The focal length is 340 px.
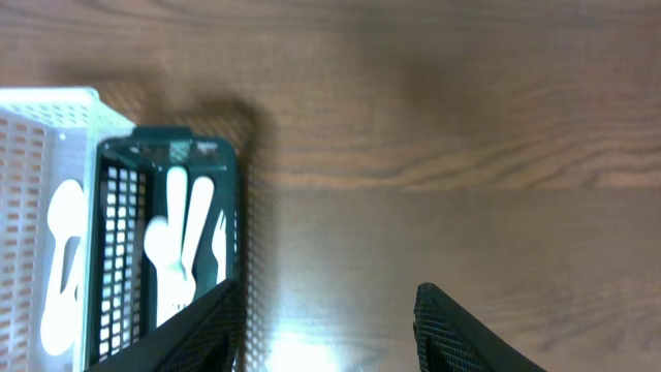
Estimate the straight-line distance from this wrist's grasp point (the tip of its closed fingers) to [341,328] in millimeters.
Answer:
301

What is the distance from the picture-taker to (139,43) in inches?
15.76

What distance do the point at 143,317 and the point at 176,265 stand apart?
0.217 ft

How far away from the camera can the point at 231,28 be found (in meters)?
0.402

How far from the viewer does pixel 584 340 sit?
1.200 ft

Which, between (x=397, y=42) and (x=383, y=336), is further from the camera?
(x=397, y=42)

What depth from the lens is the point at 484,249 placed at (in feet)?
1.234

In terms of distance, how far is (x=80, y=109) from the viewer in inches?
13.07

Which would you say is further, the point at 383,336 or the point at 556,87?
the point at 556,87

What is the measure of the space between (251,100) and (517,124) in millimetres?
313

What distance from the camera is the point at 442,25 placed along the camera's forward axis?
402 mm

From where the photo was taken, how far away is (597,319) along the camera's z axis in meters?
0.368

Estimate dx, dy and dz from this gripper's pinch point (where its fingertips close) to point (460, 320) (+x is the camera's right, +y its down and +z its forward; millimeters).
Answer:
(29, -6, -23)

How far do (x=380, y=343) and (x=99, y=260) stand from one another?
290 mm

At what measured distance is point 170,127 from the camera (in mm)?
299

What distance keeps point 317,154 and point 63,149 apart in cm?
29.2

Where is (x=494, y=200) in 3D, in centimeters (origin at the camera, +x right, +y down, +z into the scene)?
(19.0, 1.9, 38.1)

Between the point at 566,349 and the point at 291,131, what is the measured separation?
390mm

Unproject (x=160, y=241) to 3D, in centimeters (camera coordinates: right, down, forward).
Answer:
(-17.8, 6.1, 35.6)

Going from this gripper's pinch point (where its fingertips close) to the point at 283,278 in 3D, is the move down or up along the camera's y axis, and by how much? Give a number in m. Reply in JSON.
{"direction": "down", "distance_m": 0.070}

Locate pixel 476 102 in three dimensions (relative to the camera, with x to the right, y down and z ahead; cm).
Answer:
(17.5, -9.6, 39.2)

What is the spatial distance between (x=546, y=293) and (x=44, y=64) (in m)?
0.642

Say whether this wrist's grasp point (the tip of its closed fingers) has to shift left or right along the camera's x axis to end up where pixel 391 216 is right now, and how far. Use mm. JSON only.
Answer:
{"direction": "right", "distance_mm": 73}

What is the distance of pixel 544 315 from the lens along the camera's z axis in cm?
36.9

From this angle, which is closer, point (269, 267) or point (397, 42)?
point (269, 267)
